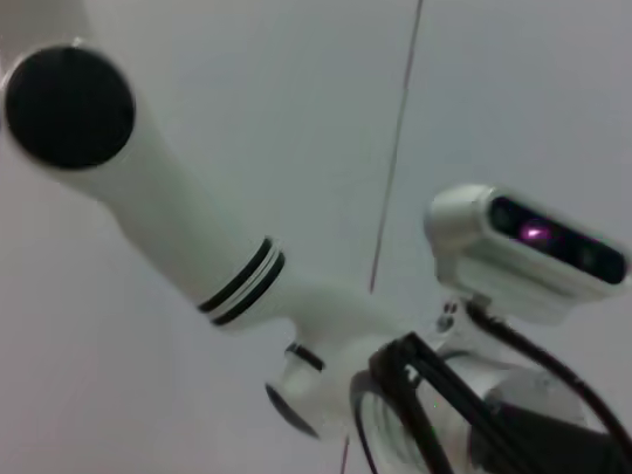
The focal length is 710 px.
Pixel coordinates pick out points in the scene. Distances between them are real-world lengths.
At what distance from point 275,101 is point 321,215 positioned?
120 mm

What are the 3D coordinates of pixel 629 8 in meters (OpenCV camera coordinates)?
(0.307, -0.224, 0.690)

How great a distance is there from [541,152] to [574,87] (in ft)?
0.235

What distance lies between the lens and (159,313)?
2.259 feet

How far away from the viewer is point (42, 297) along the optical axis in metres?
0.684

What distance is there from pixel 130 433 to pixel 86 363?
0.080 metres

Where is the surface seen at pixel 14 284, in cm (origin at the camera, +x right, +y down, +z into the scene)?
(-28.5, 4.5, 68.3)

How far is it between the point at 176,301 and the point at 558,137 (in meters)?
0.406

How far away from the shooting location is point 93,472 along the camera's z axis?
27.26 inches

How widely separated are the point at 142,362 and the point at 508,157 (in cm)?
40.8

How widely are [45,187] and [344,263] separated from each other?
0.963ft

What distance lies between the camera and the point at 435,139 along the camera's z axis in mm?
691

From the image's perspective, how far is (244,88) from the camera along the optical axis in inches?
26.91

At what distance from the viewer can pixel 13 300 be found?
0.683 meters

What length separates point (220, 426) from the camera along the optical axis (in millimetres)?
694

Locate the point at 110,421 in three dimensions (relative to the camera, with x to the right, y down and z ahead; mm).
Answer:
(-196, 177, 691)

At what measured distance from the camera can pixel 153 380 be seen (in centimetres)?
69.1

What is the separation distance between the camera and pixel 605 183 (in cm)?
69.7
